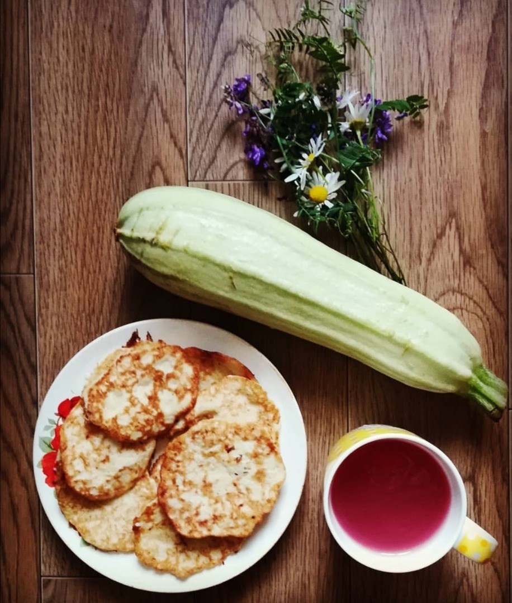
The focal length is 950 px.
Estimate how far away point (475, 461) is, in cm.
71.1
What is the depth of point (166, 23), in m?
0.71
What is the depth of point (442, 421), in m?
0.71
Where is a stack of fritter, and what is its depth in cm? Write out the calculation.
Position in the image: (188, 467)
Edge pixels: (143, 563), (197, 348)
Size in pixels = √((197 - 143)² + (563 - 348)²) = 222 px
True size ≈ 15.8 cm
Depth = focal length × true size / size in pixels = 950 × 15.8 / 222 = 67.6 cm
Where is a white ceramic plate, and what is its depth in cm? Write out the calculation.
Position in the image: (289, 453)
Edge pixels: (156, 321), (197, 588)
Size in pixels = √((197 - 156)² + (588 - 321)²) = 270 px
True size ≈ 19.5 cm
Depth = focal length × true size / size in pixels = 950 × 19.5 / 270 = 68.6 cm
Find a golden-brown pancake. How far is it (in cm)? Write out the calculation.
Position in the image: (219, 479)
Edge pixels: (165, 512), (275, 444)
Size in pixels = √((275 - 165)² + (512 - 444)²) = 129 px
True size ≈ 9.2 cm
Depth = focal length × true size / size in pixels = 950 × 9.2 / 129 = 67.8 cm
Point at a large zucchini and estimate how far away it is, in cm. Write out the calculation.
Position in the image: (300, 288)
Edge pixels: (122, 207), (506, 388)
Size in pixels = √((506 - 122)² + (388 - 207)²) = 425 px
True size ≈ 29.2 cm
Depth = focal length × true size / size in pixels = 950 × 29.2 / 425 = 65.3 cm
